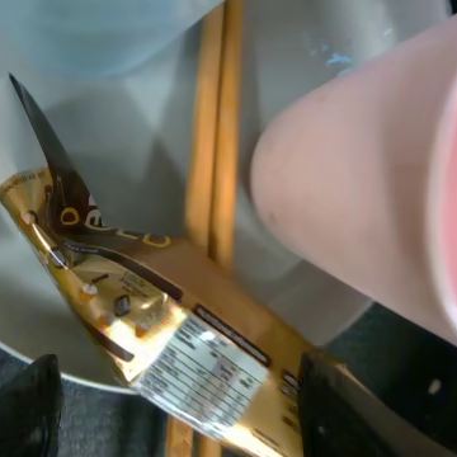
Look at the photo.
Input: Suppose a radar at the camera lens pinged once. Would the echo off the chopsticks seen at (213, 154) arrive before the echo off the pink cup seen at (386, 191)? Return JSON.
Output: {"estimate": "no"}
Input: To move the pink cup seen at (386, 191) toward the middle of the image, do I slide it right or left? Return JSON.
Output: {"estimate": "left"}
Input: To stack the chopsticks seen at (213, 154) on top of the pink cup seen at (386, 191), which way across the picture must the chopsticks seen at (213, 154) be moved, right or left? Return JSON.
Output: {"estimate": "right"}
Input: If the wrist turned the camera away from the gold foil wrapper seen at (158, 311), would it be turning right or left? Return JSON.
Output: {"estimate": "right"}
